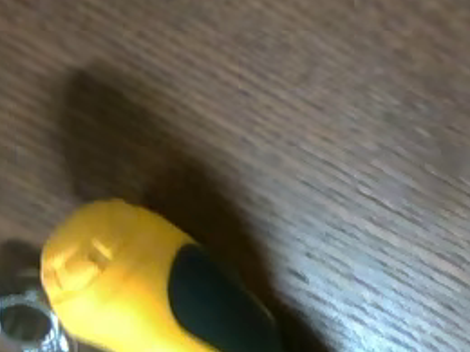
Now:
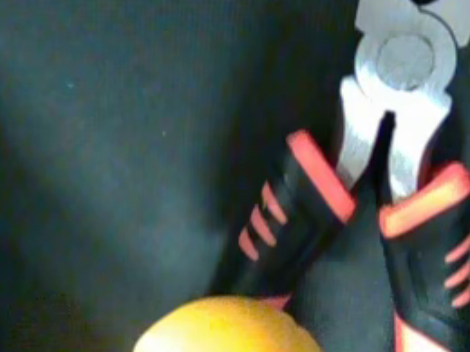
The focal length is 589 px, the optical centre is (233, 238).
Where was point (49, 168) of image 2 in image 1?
out of view
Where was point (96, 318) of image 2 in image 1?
out of view
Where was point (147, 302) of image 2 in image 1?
out of view
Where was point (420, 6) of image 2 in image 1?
out of view
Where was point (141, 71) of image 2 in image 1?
out of view
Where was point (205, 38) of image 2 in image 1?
out of view
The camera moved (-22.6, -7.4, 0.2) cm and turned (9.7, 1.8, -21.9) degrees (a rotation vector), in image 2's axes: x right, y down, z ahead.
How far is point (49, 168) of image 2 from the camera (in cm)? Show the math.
In image 1: out of view, so can't triangulate
Depth by eye ≈ 12.7 cm
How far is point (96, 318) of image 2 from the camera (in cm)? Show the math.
In image 1: out of view, so can't triangulate
Depth by eye ≈ 13.5 cm
